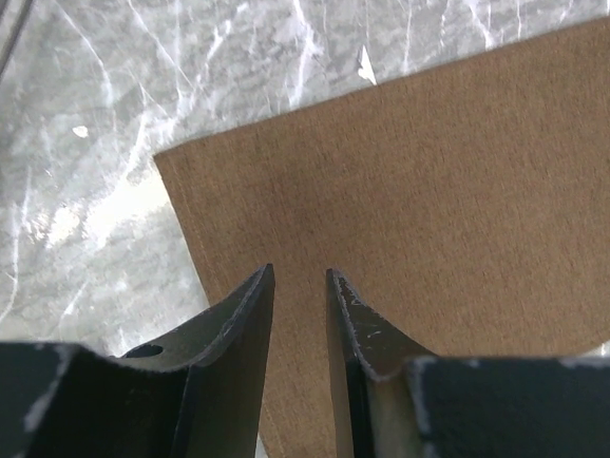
> Depth to the spot at [569, 294], please. Round it.
~31 cm
> If you measured from the camera, would the spot at [56, 294] or the spot at [559, 233] be closer?
The spot at [56, 294]
> If I'm looking through this camera, how far away is the spot at [49, 23]? Round it.
~23 cm
> What is the distance between the camera and the spot at [353, 54]? Round it.
~26 cm
> What's the z-distance of the spot at [148, 154] from the camera? Round it.
~24 cm
> Kindly provide the distance between the spot at [148, 154] and the spot at [569, 294]. Round it.
~31 cm
> Please tell me the depth of the spot at [97, 265] as seen from the camera. Round it.
~24 cm
